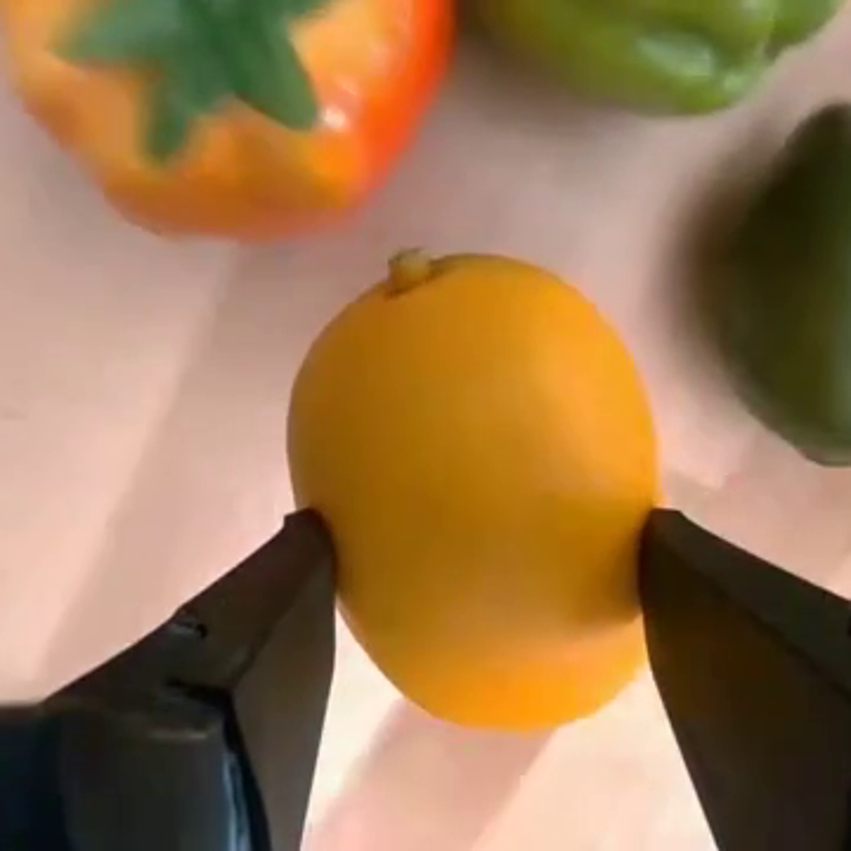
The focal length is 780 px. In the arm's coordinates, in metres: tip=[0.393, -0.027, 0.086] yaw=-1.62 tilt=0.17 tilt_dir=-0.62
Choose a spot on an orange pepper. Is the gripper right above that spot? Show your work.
Orange pepper: pixel (218, 95)
Where the gripper would land: (479, 558)
Gap right in the picture ≈ -0.037 m
Gap up in the picture ≈ 0.065 m
Picture right, in the arm's axes = (cos(yaw), sin(yaw)) = (cos(-1.62), sin(-1.62)) = (-0.049, -0.999)
Picture up, in the arm's axes = (-sin(yaw), cos(yaw)) = (0.999, -0.049)
Move = gap right * picture right + gap up * picture up = -0.037 * (-0.049, -0.999) + 0.065 * (0.999, -0.049) = (0.067, 0.034) m
New position = tip + move = (0.393, -0.027) + (0.067, 0.034) = (0.460, 0.007) m
Length of the move = sqrt(0.067^2 + 0.034^2) = 0.075 m
Lined up (within 0.02 m)? 0.075 >= 0.02, so no
